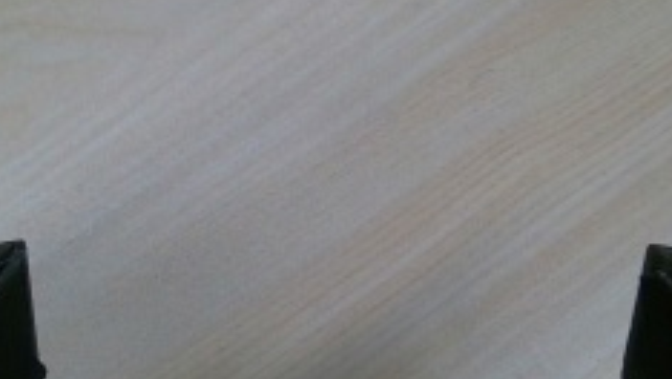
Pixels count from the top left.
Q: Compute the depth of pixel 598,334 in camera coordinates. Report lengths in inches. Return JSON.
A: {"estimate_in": 5.9}
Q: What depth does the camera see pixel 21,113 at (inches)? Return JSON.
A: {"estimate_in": 5.8}
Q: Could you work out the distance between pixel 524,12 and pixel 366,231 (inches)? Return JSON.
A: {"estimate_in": 3.1}
